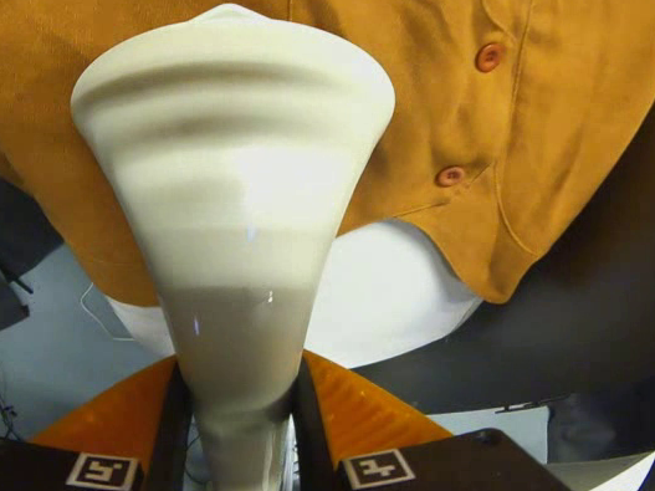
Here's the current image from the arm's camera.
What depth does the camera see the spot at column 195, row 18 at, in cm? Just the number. 9.5
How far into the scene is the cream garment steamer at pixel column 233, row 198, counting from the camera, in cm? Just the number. 10.1
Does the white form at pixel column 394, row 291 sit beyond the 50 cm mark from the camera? No.
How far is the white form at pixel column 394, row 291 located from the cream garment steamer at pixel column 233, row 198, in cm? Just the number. 17.2
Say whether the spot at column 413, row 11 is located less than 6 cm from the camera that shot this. No.
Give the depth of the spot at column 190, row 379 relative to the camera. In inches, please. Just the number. 4.6
